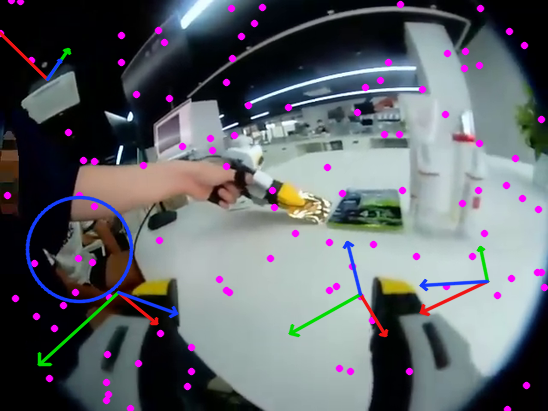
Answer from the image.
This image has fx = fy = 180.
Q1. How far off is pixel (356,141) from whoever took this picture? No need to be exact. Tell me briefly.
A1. About 207 cm.

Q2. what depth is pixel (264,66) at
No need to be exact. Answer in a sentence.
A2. The camera is 304 cm from pixel (264,66).

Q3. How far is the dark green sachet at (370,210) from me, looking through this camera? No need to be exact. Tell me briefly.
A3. Estimated at 26 cm.

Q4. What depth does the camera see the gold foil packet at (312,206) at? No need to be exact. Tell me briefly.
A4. About 29 cm from the camera.

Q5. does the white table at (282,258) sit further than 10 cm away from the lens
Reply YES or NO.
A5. YES

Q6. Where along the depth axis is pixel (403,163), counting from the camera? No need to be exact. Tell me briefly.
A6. 50 cm, roughly.

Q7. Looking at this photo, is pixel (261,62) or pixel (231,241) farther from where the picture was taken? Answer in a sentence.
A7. Pixel (261,62) lies farther out.

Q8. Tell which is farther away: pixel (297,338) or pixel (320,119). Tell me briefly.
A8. Probably pixel (320,119).

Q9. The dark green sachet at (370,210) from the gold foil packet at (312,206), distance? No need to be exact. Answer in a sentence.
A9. The distance is about 10 cm.

